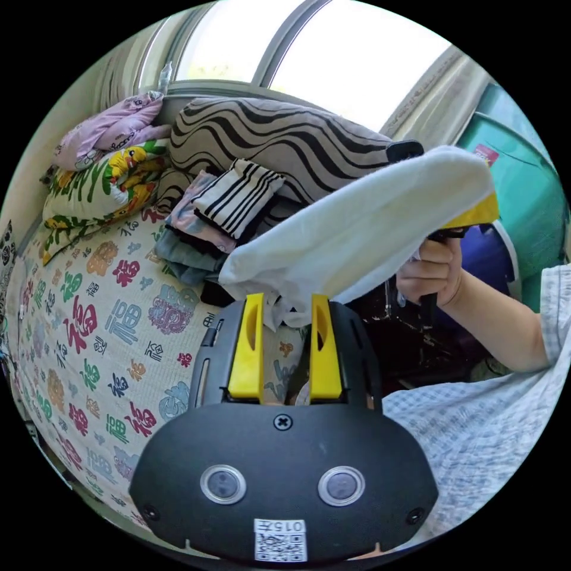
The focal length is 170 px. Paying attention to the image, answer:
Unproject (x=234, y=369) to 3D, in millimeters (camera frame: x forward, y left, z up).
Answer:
(69, 25, -36)

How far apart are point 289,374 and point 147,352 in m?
0.40

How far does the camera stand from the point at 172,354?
14.45 inches

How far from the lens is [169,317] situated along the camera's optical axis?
0.41 metres

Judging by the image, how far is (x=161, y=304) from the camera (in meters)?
0.43

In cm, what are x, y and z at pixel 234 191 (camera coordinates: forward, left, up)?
(34.3, 12.8, 23.4)

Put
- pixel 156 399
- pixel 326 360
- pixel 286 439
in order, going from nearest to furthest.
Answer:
pixel 286 439, pixel 326 360, pixel 156 399

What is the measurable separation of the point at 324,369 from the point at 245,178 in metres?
0.44

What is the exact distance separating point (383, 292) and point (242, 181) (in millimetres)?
583

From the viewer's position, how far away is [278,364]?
0.43 metres

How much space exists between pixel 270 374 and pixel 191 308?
0.30 metres

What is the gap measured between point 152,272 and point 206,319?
28.3cm

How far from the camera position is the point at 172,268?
48.3 centimetres

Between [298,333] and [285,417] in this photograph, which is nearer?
[285,417]

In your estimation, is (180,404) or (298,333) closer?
(180,404)

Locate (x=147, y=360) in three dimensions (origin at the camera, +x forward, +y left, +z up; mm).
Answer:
(333, 385, -190)

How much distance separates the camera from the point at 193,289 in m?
0.48

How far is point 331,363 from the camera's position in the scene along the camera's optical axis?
7.3 cm

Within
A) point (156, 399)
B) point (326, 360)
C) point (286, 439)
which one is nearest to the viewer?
point (286, 439)

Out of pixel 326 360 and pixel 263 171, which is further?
pixel 263 171

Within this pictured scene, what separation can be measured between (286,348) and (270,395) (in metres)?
0.14

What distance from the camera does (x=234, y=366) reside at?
0.07m

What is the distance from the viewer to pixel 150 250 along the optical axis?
0.51m
